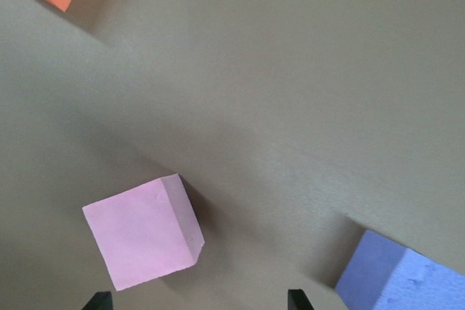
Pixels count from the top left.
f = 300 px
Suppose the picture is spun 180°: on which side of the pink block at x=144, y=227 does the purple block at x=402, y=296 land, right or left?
Left
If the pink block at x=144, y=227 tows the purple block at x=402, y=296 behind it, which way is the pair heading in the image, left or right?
Left
